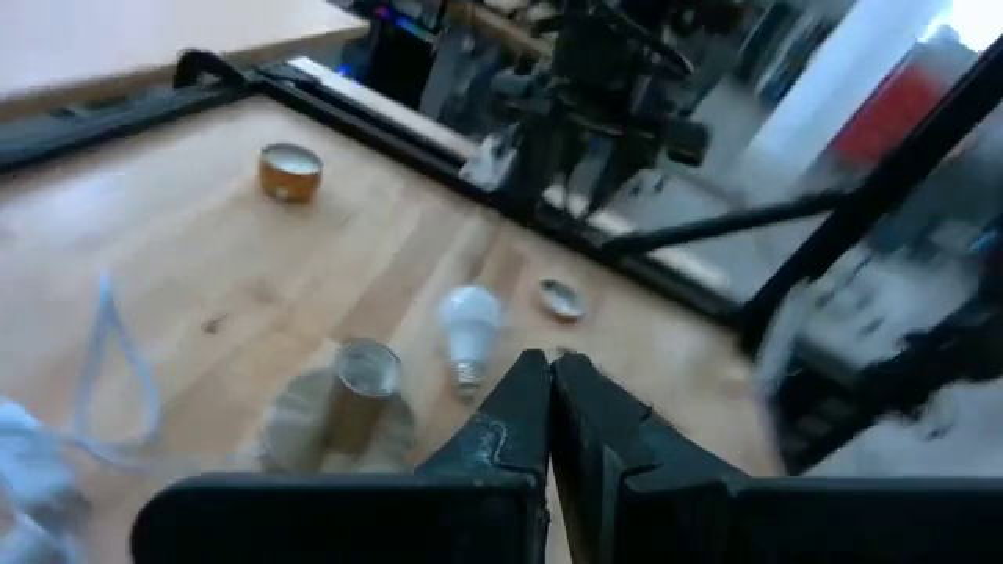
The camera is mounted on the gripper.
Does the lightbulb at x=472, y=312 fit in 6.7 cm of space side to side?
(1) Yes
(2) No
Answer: (1)
